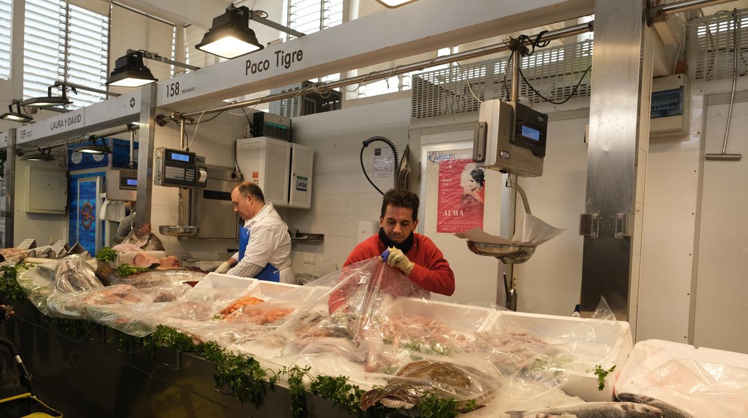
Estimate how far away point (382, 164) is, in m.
5.797
